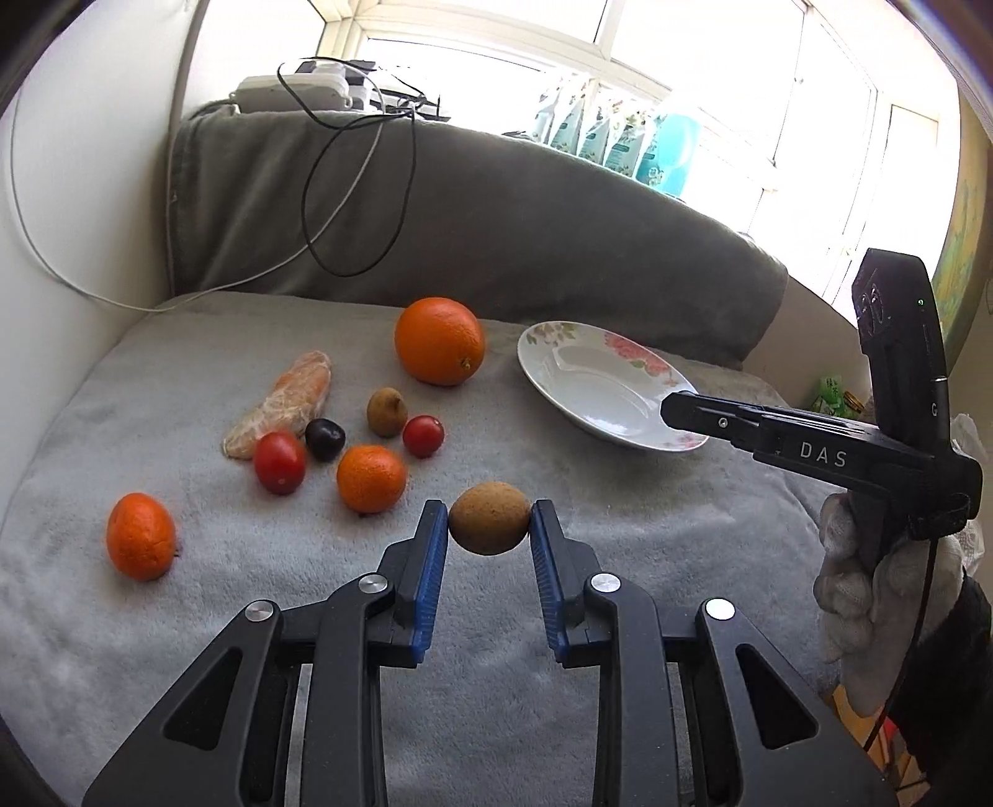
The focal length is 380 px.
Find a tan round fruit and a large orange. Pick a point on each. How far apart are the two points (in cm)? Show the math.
Tan round fruit: at (491, 516), depth ≈ 11.5 cm
Large orange: at (439, 340), depth ≈ 24.9 cm
Difference in the image plane ≈ 8.7 cm
Depth difference = 24.9 − 11.5 = 13.4 cm
Straight-line distance = √(difference in the image plane² + depth difference²) = √(8.7² + 13.4²) = 16.0 cm
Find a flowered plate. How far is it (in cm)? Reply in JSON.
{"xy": [608, 382], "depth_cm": 34.2}
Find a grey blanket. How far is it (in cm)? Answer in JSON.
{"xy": [488, 724], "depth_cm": 11.3}
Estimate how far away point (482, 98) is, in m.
0.65
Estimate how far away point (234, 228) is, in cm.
28.6
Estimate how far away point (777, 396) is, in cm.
46.6
